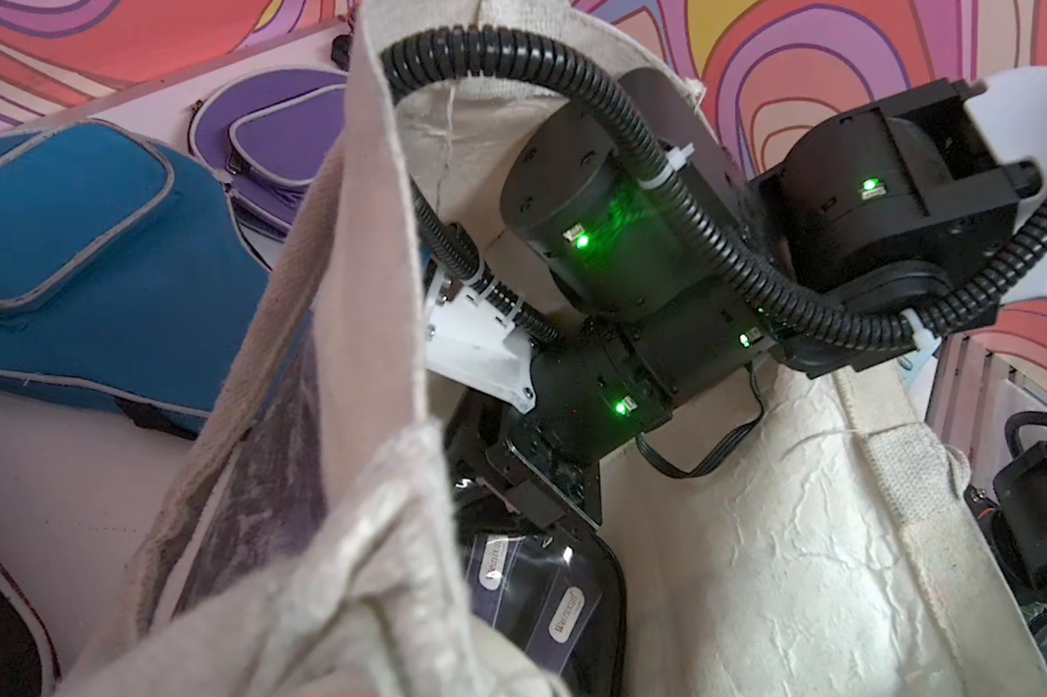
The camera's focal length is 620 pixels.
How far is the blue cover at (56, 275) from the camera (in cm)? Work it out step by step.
Actual span ≈ 18.1 cm
Edge pixels: (28, 395), (92, 122)
Apparent span = √((92 - 28)² + (395 - 122)²) = 280 px
Distance from the camera = focal length · actual span / apparent span = 620 · 18.1 / 280 = 40.1 cm
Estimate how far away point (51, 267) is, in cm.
36.4
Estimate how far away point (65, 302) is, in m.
0.366
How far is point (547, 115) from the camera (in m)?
0.170
